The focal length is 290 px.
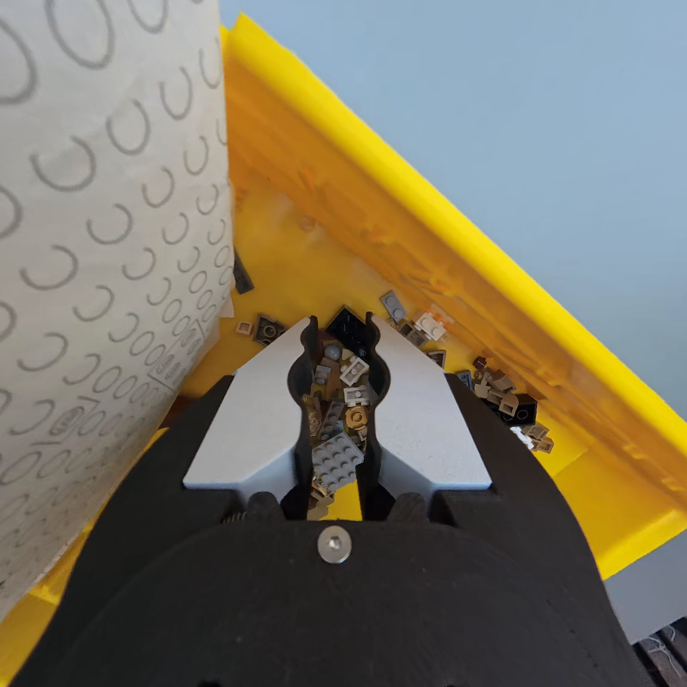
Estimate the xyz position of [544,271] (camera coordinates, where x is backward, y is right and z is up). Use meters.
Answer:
(-0.156, 0.109, 0.039)

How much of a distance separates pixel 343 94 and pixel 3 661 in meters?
0.261

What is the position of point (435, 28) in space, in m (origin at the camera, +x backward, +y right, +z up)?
(-0.123, 0.039, 0.134)

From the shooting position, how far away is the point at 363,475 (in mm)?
177

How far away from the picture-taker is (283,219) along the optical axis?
14.4cm

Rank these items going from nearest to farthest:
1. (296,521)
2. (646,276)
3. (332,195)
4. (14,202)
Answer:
1. (14,202)
2. (296,521)
3. (332,195)
4. (646,276)

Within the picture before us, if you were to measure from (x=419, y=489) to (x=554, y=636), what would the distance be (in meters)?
0.028

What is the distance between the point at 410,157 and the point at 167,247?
130 millimetres

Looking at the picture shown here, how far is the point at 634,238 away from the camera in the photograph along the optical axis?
0.495 feet

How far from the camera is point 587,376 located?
0.070m

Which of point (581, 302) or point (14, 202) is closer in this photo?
point (14, 202)

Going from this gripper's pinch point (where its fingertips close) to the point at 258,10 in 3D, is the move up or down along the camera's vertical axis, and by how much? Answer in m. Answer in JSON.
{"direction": "up", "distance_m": 0.125}

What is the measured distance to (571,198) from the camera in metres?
0.145

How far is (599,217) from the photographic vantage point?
0.484ft

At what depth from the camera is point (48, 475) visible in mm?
58

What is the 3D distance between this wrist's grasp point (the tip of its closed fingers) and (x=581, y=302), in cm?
13.5

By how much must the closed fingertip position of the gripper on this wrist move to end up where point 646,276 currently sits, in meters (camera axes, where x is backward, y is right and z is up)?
(-0.004, 0.166, 0.022)

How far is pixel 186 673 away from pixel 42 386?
0.147 ft

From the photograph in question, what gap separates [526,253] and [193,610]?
0.185m

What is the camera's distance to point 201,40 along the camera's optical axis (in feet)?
0.129

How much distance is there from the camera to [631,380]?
6.4cm

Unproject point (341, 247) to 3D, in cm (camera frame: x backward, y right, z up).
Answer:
(-14.9, -0.1, 4.9)

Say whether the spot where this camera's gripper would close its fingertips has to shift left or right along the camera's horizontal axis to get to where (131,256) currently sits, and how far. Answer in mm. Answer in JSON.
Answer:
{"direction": "left", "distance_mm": 33}

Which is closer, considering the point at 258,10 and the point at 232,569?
the point at 232,569

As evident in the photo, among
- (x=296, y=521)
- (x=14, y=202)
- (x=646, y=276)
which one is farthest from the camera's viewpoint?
(x=646, y=276)

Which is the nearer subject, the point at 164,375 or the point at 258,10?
the point at 164,375

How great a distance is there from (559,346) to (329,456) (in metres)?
0.141
